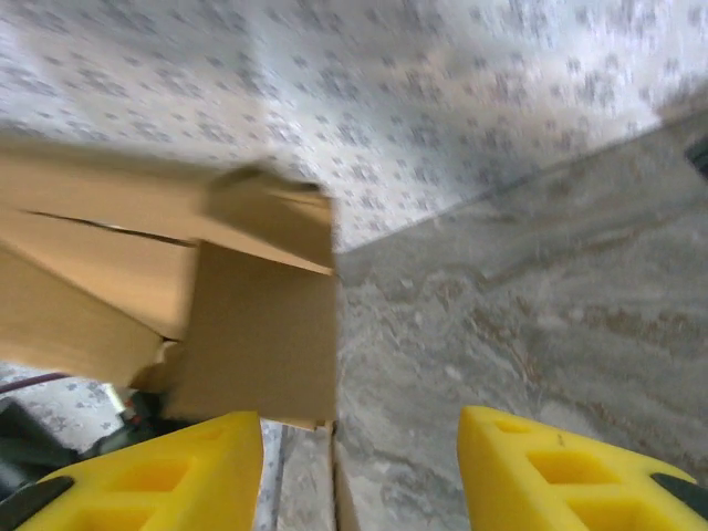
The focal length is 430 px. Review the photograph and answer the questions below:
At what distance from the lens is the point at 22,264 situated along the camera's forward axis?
0.203 meters

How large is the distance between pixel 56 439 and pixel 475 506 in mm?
375

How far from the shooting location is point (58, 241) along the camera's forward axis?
0.171m

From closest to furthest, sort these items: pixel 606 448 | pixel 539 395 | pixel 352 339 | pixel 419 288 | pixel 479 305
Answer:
pixel 606 448 < pixel 539 395 < pixel 479 305 < pixel 419 288 < pixel 352 339

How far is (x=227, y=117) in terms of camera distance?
1.681 feet

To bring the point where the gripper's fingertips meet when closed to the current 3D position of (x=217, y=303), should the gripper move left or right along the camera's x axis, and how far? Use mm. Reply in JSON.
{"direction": "left", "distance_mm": 45}

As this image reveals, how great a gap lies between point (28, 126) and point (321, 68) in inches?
16.34

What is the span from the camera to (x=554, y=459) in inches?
2.81

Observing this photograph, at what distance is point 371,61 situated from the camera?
0.416 meters

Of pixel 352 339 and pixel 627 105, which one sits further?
pixel 352 339

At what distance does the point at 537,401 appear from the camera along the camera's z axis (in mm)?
496

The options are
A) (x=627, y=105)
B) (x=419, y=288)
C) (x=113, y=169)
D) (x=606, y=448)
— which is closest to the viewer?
(x=606, y=448)

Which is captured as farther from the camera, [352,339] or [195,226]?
[352,339]

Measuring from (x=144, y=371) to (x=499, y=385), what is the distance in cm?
40.5

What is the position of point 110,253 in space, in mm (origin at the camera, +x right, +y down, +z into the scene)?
(-102, -5, 178)

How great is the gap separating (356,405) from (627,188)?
519mm

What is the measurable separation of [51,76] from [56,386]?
1.614 feet

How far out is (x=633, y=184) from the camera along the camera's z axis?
1.551ft

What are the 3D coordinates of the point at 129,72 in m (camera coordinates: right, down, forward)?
(-0.238, -0.205, 0.452)

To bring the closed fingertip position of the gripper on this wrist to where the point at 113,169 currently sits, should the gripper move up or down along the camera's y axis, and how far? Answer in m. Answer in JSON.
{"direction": "up", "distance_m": 0.057}

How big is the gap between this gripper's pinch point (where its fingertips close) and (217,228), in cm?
5.9

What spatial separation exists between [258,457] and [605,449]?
0.066 meters

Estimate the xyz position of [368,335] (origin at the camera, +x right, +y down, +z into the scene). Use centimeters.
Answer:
(2.4, 12.3, 76.6)

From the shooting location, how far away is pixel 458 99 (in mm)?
457

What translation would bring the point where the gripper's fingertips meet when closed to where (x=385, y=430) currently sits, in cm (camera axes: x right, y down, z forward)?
(4.6, 22.3, 58.1)

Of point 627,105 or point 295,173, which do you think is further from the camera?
point 295,173

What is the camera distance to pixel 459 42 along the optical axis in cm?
38.8
